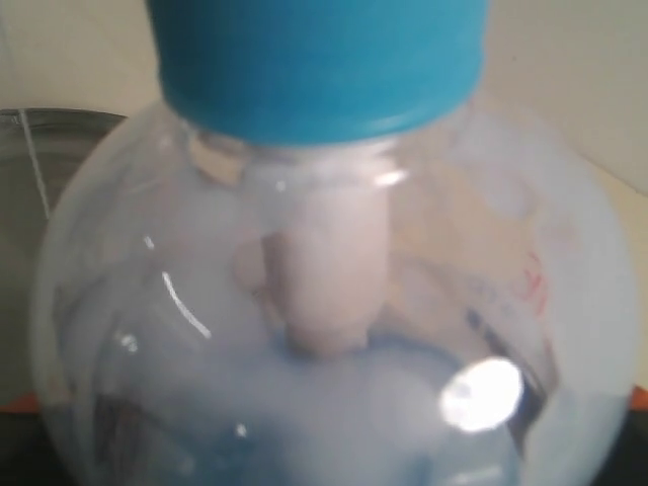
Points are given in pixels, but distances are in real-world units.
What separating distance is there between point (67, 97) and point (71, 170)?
0.08 metres

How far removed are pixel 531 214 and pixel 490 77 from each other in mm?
184

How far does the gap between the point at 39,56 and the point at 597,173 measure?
1.551 ft

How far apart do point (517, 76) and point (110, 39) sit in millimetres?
366

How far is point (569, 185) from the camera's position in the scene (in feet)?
1.37

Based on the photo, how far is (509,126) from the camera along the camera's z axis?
45.0cm

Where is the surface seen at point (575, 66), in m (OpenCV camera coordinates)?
(0.218, -0.136, 0.434)

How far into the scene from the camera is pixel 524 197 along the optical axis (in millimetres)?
383

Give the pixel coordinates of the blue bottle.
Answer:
[334,334]

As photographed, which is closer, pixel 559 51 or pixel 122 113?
pixel 122 113

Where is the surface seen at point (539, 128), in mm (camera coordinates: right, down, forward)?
(199, -88, 463)

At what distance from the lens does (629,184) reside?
17.42 inches

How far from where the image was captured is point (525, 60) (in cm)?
46.3

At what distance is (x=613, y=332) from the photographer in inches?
12.63

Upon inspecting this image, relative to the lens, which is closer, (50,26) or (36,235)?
(36,235)

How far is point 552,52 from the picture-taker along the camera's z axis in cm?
44.3

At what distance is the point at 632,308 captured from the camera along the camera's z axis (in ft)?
1.12
